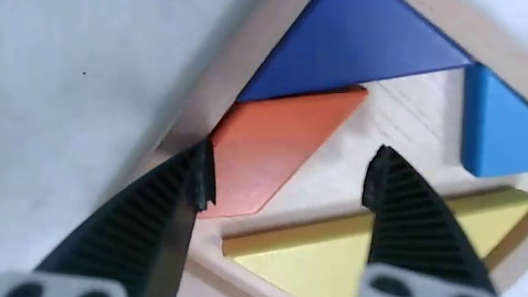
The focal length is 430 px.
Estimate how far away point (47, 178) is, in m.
0.13
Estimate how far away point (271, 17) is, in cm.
11.5
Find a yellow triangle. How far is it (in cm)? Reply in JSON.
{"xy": [348, 250], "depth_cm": 14.1}
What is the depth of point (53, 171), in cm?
13.2
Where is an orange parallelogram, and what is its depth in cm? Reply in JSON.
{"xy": [276, 151], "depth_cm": 12.8}
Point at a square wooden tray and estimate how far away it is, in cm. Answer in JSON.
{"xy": [206, 86], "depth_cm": 12.0}
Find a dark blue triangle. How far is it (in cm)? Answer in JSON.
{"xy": [357, 40], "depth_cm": 11.8}
